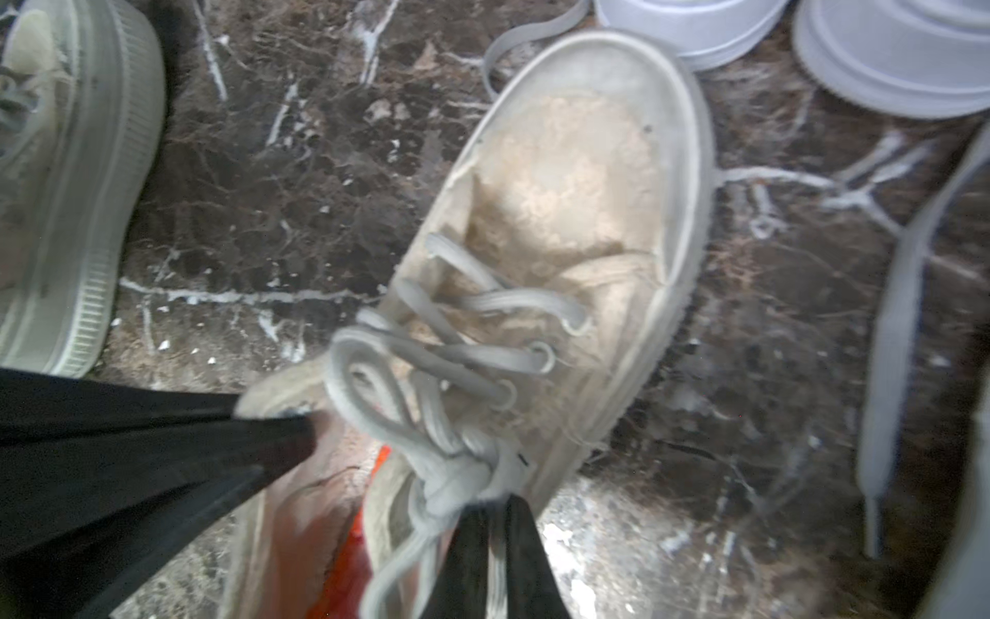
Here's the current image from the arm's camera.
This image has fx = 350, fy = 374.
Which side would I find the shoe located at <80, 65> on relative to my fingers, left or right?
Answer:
left
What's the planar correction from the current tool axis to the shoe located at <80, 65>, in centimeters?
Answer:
left: 24.6, up: 12.1
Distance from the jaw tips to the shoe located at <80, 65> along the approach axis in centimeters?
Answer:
18.3
